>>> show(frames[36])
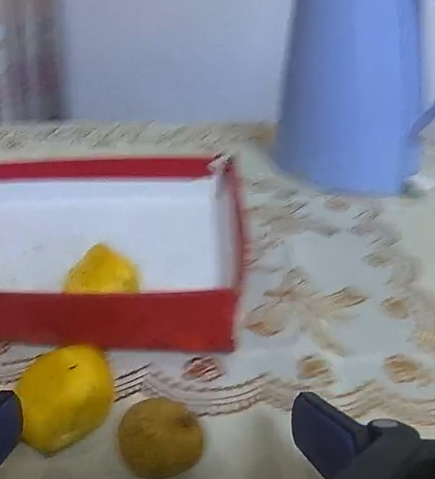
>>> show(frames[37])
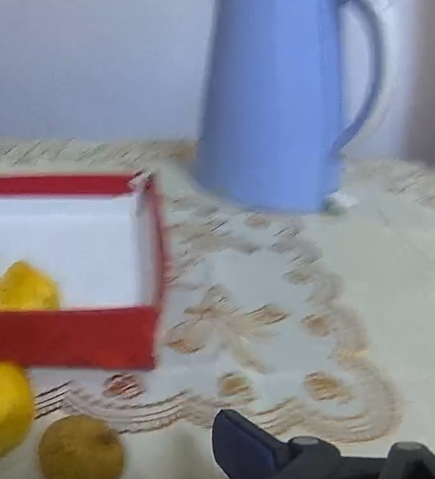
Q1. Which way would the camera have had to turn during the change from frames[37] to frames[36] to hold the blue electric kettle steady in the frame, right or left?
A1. right

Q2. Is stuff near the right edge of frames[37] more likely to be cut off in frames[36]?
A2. yes

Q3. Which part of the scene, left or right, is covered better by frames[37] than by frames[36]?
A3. right

